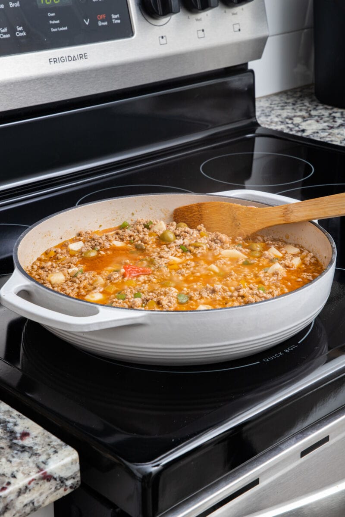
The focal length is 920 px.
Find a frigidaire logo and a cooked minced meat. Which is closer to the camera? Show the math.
Frigidaire logo: pixel (68, 58), depth ≈ 110.8 cm
Cooked minced meat: pixel (173, 266), depth ≈ 88.6 cm
Compare the depths: 88.6 < 110.8
Closer: cooked minced meat
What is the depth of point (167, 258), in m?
0.897
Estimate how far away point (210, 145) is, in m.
1.315
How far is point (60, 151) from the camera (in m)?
1.179
